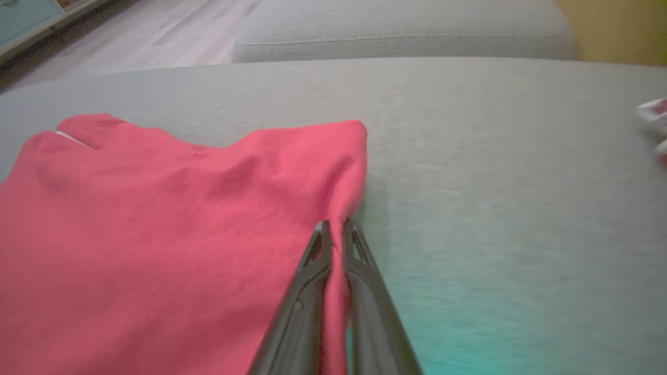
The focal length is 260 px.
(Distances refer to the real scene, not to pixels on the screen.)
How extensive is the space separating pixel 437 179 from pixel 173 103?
0.235 metres

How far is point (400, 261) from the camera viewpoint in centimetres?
11.3

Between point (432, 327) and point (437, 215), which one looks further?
point (437, 215)

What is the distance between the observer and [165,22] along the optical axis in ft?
5.339

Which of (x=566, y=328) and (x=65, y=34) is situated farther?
(x=65, y=34)

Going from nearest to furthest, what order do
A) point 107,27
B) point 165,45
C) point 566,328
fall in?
point 566,328
point 165,45
point 107,27

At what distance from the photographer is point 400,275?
0.110 m

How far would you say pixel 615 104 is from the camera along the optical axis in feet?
0.556

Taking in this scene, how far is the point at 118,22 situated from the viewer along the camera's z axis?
1.847 meters

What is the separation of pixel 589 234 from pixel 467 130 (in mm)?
84

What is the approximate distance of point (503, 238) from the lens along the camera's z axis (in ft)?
0.376

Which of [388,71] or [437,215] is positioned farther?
[388,71]

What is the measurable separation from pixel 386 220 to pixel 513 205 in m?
0.062

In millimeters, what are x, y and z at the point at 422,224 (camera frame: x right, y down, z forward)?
(42, 8, 123)

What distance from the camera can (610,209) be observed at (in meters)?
0.118

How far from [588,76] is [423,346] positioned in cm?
25.9

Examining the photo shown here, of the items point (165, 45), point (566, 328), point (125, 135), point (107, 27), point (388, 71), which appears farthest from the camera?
point (107, 27)

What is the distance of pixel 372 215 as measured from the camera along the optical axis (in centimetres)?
12.9

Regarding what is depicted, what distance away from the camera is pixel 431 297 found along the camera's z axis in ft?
0.341

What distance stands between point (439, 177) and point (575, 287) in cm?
7.4

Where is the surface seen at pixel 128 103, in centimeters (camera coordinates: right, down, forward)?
(-19.9, -10.2, 24.3)

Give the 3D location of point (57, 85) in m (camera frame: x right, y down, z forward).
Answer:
(-0.369, -0.164, 0.322)
